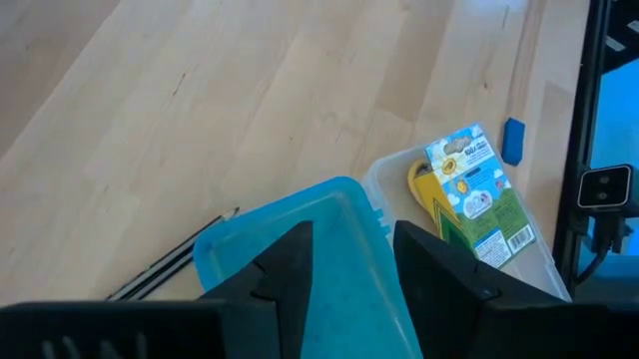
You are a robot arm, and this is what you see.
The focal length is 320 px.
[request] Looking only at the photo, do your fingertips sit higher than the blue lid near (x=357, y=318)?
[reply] Yes.
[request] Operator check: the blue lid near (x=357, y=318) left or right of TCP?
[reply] Right.
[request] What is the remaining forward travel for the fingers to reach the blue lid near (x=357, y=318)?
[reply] 0.113 m or so.
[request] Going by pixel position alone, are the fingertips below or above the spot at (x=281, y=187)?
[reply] In the picture, the fingertips are below the spot at (x=281, y=187).
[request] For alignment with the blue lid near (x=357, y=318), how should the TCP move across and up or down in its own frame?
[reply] It's 0.018 m to the right and 0.139 m down in the gripper's frame.
